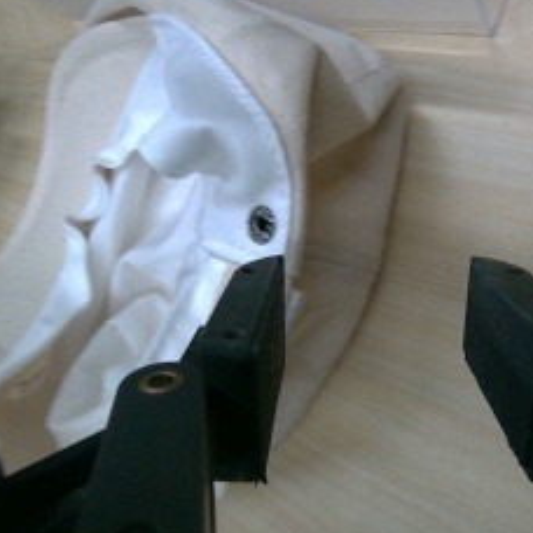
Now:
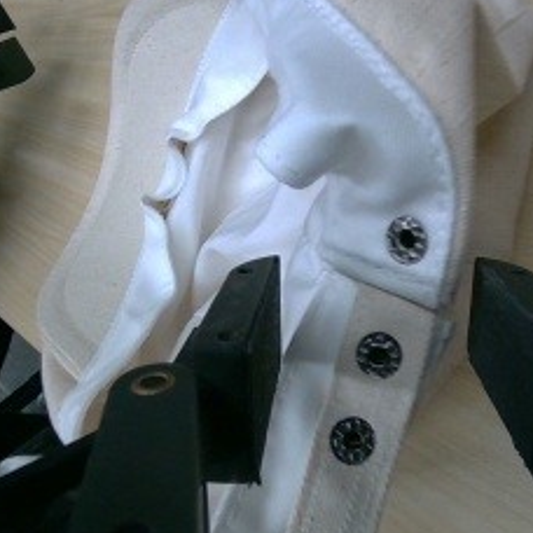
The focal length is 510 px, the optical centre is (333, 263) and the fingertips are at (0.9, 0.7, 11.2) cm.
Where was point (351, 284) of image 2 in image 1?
[221, 264]
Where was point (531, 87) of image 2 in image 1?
[390, 124]
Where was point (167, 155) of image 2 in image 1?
[92, 181]
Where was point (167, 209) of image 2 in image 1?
[89, 228]
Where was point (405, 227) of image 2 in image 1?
[261, 215]
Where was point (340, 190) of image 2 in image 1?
[213, 187]
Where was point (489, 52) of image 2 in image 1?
[335, 88]
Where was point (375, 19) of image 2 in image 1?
[238, 56]
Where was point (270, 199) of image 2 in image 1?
[179, 217]
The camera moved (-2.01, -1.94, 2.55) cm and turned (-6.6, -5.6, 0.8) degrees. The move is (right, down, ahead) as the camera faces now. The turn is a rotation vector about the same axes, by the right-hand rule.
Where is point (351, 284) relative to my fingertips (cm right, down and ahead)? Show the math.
In image 1: (221, 264)
Lens distortion: small
With the camera's turn undone = (221, 264) rotated by (6.6, 5.6, -0.8) degrees = (271, 207)
Disparity in x = 271 - 351 = -80 px
Pixels from centre = 271 - 333 = -62 px
Depth = (focal length * move right - pixels from centre * move ahead) / disparity = (510 * (-2.01) - (-62) * 2.55) / (-80) = (-1025.1 - (-158.1)) / (-80) = -867 / (-80) = 10.8 cm
Right of the camera = (x - centre x) * depth / focal length = (351 - 333) * 10.8 / 510 = 0.4 cm
Down from the camera = (y - centre y) * depth / focal length = (284 - 263) * 10.8 / 510 = 0.4 cm
Offset = (right, down, depth) - fingertips = (0.4, 0.4, 10.8) - (0.9, 0.7, 11.2) = (-0.5, -0.3, -0.4) cm
If I closed now, would that point be between the fingertips? yes
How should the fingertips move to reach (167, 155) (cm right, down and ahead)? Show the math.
In image 1: (92, 181)
Lens distortion: small
With the camera's turn undone = (92, 181) rotated by (6.6, 5.6, -0.8) degrees = (144, 127)
Disparity in y = 127 - 155 = -28 px
Pixels from centre = 127 - 263 = -136 px
Depth = (focal length * move down - pixels from centre * move ahead) / disparity = (510 * (-1.94) - (-136) * 2.55) / (-28) = (-989.4 - (-346.8)) / (-28) = -642.6 / (-28) = 22.9 cm
Right of the camera = (x - centre x) * depth / focal length = (167 - 333) * 22.9 / 510 = -7.5 cm
Down from the camera = (y - centre y) * depth / focal length = (155 - 263) * 22.9 / 510 = -4.8 cm
Offset = (right, down, depth) - fingertips = (-7.5, -4.8, 22.9) - (0.9, 0.7, 11.2) = (-8.4, -5.5, 11.7) cm
If I closed now, would that point be between the fingertips? no
